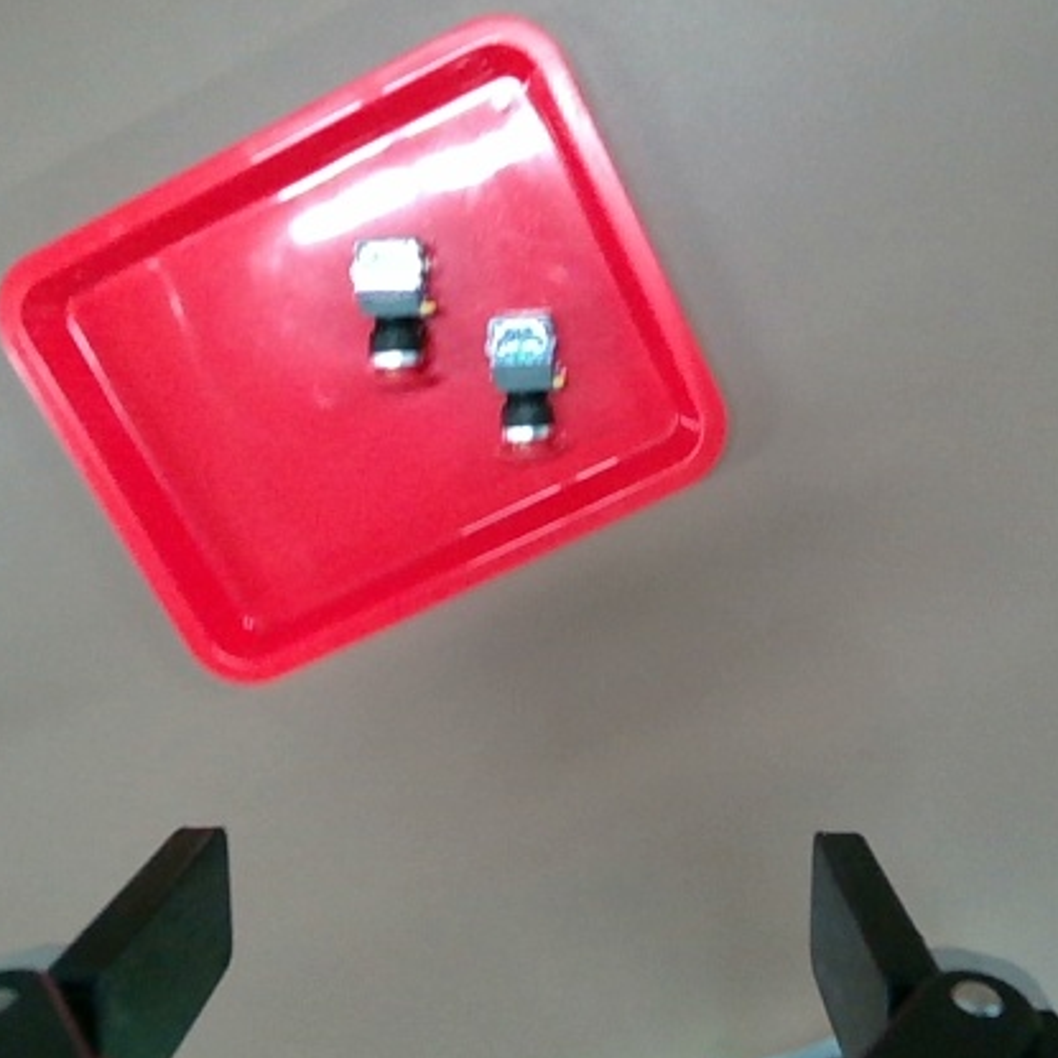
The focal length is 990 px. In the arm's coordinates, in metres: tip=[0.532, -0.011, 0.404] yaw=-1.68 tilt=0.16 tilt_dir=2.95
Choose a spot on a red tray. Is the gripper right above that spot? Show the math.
Red tray: at (299, 500)
Going straight down, the gripper lands at: (576, 415)
Offset right in the image ≈ -0.161 m
Offset up in the image ≈ -0.046 m
Image right, in the arm's axes = (cos(yaw), sin(yaw)) = (cos(-1.68), sin(-1.68)) = (-0.109, -0.994)
Image up, in the arm's axes = (-sin(yaw), cos(yaw)) = (0.994, -0.109)
Move = offset right × image right + offset up × image up = -0.161 × (-0.109, -0.994) + (-0.046) × (0.994, -0.109) = (-0.028, 0.165) m
New position = tip + move = (0.532, -0.011) + (-0.028, 0.165) = (0.504, 0.154) m
Distance to move = √((-0.028)² + 0.165²) = 0.167 m
Lined up (within 0.02 m)? 0.167 ≥ 0.02, so no
